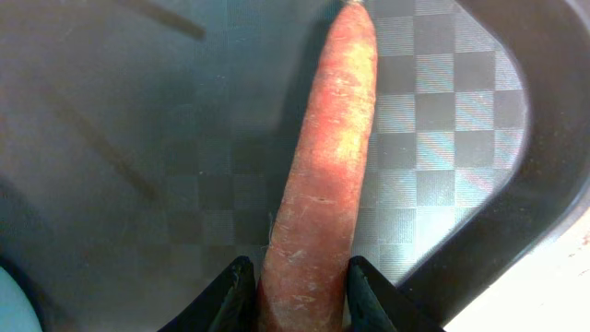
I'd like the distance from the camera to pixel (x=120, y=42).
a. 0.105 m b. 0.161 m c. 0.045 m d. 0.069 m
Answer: a
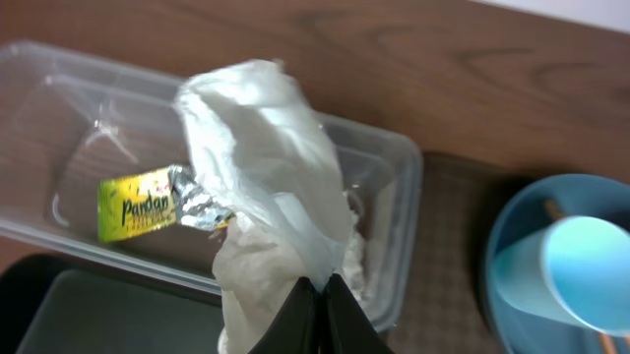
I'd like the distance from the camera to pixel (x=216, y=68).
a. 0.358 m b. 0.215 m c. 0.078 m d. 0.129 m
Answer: a
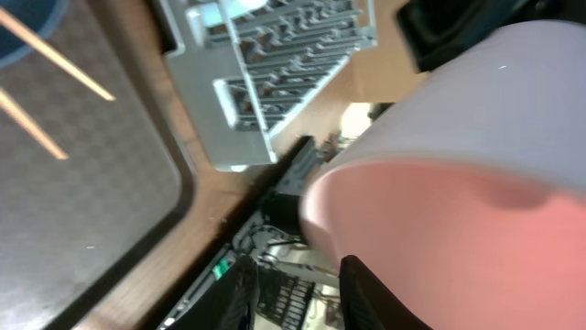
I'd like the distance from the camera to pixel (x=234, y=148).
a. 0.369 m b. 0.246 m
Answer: a
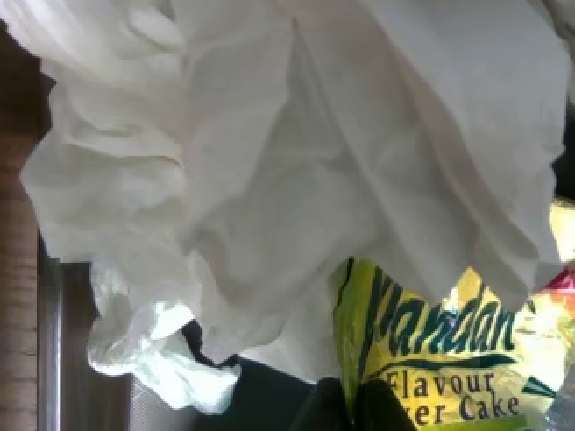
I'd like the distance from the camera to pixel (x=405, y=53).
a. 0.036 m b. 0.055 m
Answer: b
